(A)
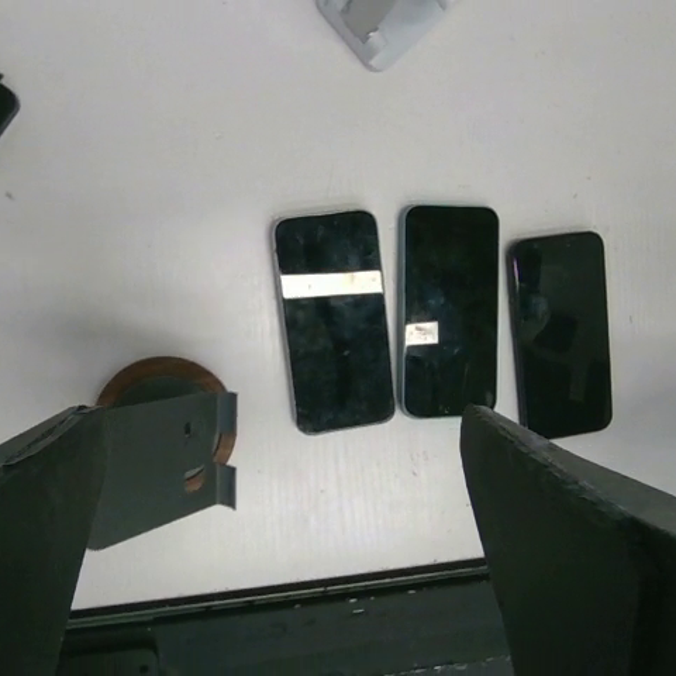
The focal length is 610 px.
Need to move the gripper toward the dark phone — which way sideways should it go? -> Right.
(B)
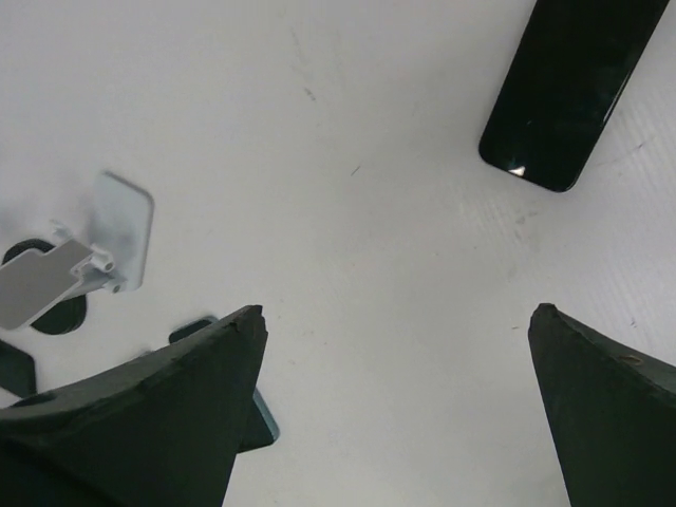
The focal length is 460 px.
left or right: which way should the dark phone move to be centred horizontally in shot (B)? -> Left.
